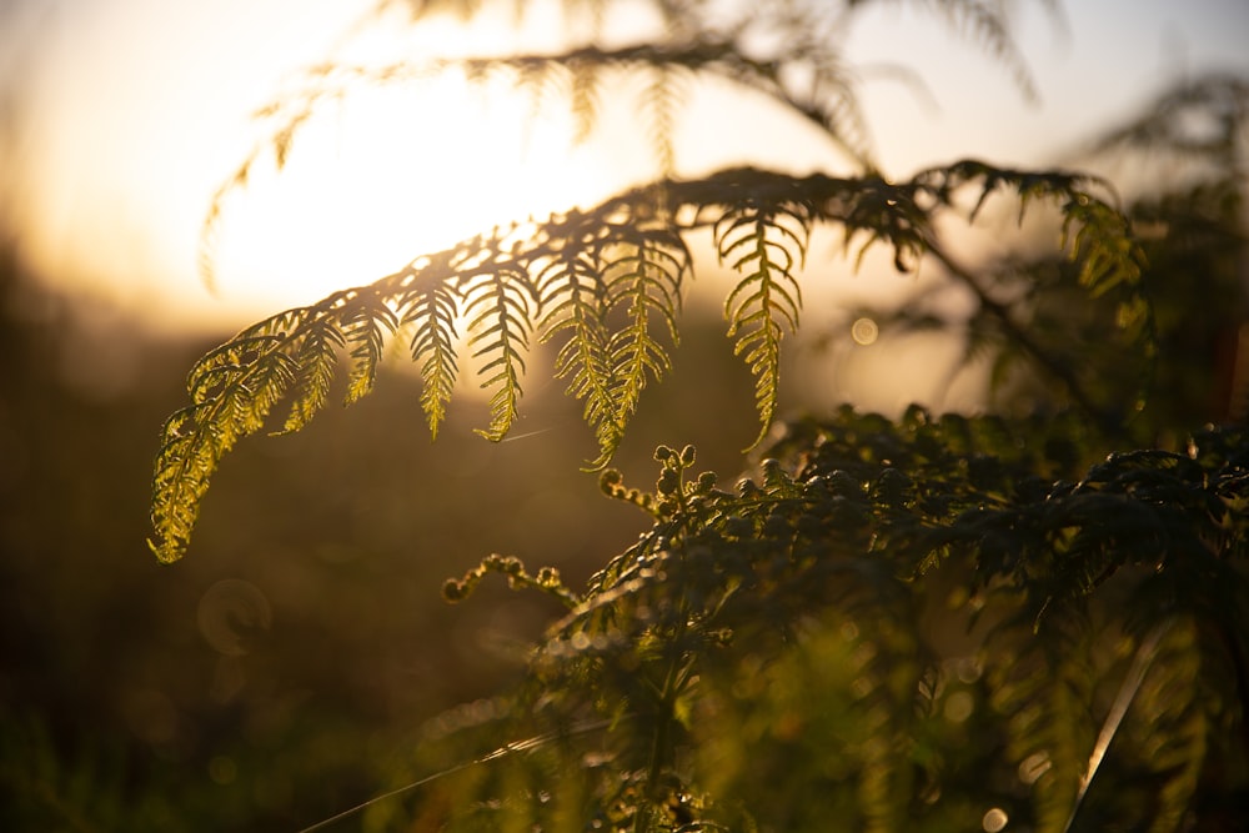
Operator: Could you work out the distance between the spot at (1148,546) and the fern leaflet at (762,291)?
1) 13 cm
2) 27 cm
Robot: 1) 13 cm
Operator: Is the spot at (1081,447) more remote from the camera than the spot at (441,325)?
1) Yes
2) No
Robot: 1) Yes
Operator: Tell me the distance from the viewpoint to the spot at (294,362).
1) 416 cm
2) 192 cm
3) 89 cm
4) 41 cm
Robot: 4) 41 cm
Operator: Depth of the fern leaflet at (762,291) from the viewer?
1) 20 cm
2) 40 cm
3) 80 cm
4) 10 cm
Robot: 2) 40 cm
